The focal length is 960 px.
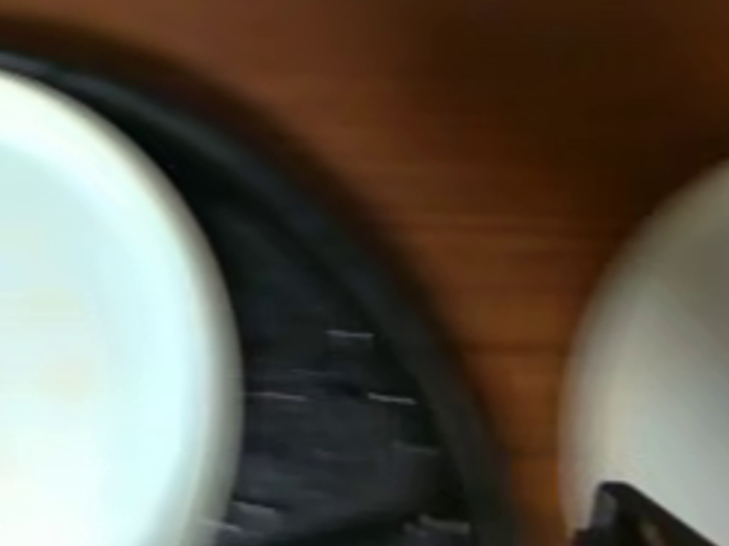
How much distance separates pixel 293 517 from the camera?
26.9 centimetres

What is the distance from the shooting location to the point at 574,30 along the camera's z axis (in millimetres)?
296

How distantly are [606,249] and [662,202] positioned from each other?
2.2 cm

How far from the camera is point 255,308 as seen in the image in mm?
273

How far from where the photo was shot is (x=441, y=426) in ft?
0.881

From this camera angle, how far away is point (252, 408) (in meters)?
0.271

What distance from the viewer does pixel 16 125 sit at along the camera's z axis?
267mm

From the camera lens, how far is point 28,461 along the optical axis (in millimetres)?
264

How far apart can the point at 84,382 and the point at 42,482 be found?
0.030 meters

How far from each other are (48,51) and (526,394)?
0.174 m

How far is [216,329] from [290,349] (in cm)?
2.2

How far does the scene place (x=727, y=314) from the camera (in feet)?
0.927

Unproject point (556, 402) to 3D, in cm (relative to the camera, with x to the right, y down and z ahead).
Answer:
(5.4, 3.7, 28.2)

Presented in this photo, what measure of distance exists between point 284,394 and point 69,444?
0.062m

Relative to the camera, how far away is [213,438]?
26.9 centimetres

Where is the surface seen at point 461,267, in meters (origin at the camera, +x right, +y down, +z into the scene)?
(0.028, -0.002, 0.284)

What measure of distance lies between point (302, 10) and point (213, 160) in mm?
58

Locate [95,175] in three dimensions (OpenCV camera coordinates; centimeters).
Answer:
(-7.7, -2.8, 26.8)
